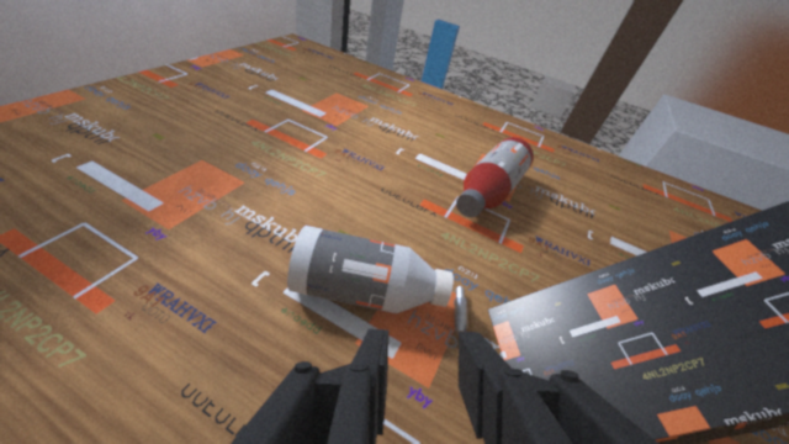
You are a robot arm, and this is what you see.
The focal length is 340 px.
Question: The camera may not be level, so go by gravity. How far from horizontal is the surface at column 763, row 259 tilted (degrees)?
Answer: 41

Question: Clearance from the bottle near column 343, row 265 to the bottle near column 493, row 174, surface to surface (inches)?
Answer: 4.1

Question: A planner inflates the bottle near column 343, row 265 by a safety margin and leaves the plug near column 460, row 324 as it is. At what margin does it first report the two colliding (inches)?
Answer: 0.5

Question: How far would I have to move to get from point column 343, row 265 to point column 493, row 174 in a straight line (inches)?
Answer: 8.7

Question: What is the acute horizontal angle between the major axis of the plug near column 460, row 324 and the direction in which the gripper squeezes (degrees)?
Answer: 85

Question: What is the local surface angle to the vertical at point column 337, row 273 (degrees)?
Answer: 41

